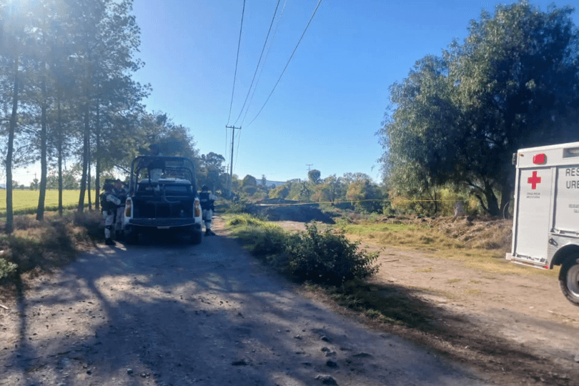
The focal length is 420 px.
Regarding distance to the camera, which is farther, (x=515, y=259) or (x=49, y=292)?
(x=515, y=259)

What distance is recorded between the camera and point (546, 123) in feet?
52.9

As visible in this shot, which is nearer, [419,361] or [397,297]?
[419,361]

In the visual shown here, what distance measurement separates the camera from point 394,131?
18719 mm

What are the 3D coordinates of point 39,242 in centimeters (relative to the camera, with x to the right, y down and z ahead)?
(-559, 111, 938)

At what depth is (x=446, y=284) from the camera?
8586 mm

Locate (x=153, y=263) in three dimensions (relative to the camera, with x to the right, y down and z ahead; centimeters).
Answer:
(-306, 158, 940)

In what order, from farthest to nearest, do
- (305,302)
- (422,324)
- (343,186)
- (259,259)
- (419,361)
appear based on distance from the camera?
(343,186)
(259,259)
(305,302)
(422,324)
(419,361)

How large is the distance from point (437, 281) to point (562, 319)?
9.67 feet

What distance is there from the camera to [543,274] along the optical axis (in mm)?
9969

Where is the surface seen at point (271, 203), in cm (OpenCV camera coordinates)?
(-207, 122, 4947)

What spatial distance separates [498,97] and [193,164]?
1228 cm

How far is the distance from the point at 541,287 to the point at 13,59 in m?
14.0

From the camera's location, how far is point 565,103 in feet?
52.4

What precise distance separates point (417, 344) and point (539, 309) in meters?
3.24

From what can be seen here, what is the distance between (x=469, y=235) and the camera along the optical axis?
15367mm

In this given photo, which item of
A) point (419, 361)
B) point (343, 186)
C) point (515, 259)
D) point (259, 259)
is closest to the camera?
point (419, 361)

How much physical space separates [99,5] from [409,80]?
1357cm

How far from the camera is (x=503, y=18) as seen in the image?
16344mm

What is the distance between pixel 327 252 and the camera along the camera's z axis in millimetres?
7617

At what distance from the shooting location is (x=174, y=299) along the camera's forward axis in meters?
6.34

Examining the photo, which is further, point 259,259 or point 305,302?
point 259,259

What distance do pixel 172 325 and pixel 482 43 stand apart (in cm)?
1660
